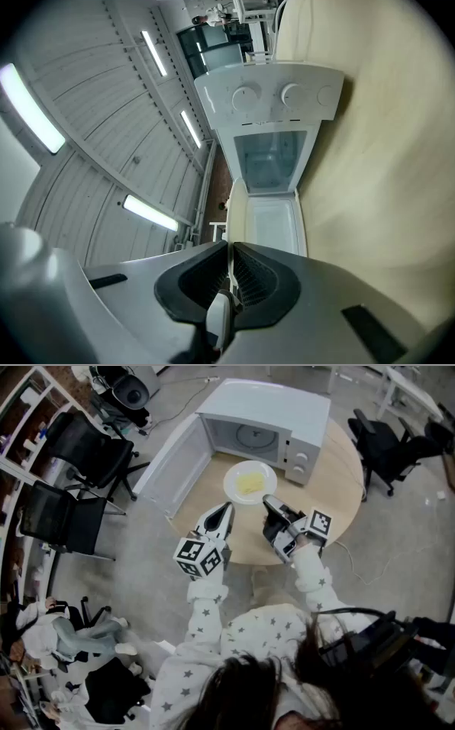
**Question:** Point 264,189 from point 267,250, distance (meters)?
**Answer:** 0.382

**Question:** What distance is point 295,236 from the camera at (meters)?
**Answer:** 0.354

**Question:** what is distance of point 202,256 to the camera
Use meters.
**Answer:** 0.074

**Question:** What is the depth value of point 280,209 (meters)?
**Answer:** 0.421

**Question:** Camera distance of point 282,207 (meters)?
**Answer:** 0.422

